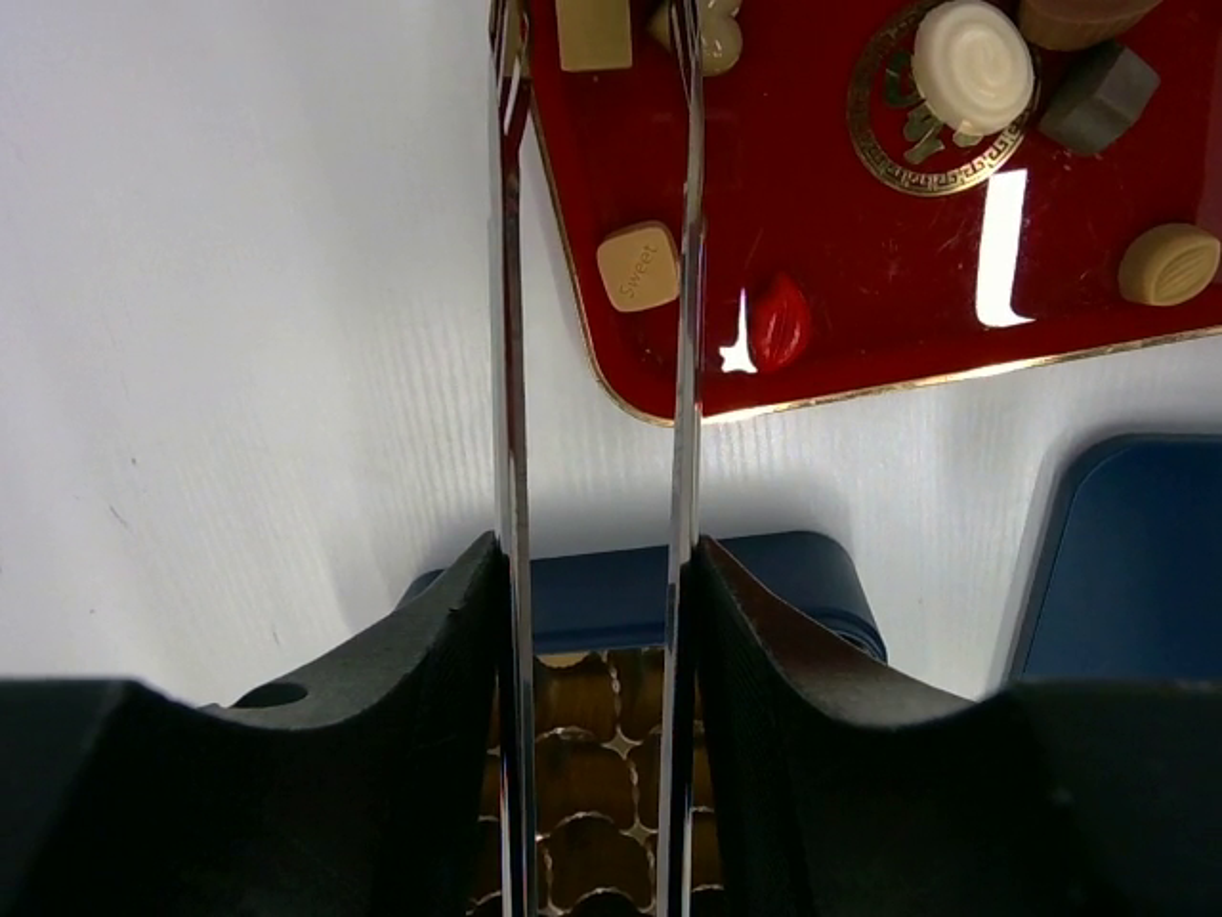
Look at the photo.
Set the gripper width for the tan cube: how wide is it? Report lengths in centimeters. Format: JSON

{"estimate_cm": 2.4}

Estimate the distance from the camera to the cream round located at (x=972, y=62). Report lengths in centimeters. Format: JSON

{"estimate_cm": 20.5}

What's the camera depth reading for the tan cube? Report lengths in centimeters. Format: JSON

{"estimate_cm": 23.8}

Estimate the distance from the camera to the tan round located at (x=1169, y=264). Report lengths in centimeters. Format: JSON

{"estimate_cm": 22.0}

